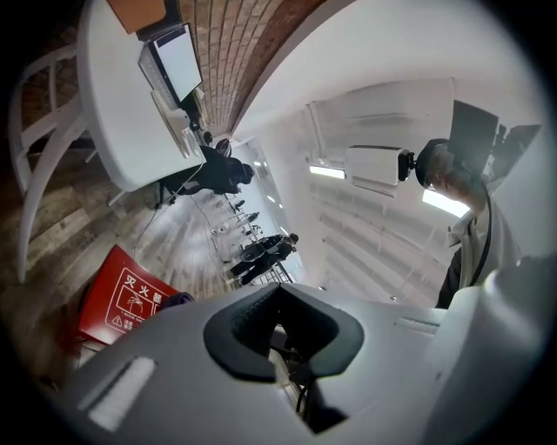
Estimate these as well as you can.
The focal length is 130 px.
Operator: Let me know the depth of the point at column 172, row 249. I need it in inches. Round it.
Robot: ~43 in.
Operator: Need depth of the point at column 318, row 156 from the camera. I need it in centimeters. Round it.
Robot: ~286 cm.
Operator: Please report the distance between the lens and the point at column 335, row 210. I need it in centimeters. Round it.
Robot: ~394 cm.
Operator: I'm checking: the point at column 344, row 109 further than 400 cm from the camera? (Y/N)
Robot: N.
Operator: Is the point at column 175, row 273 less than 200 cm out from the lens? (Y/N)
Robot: Y.
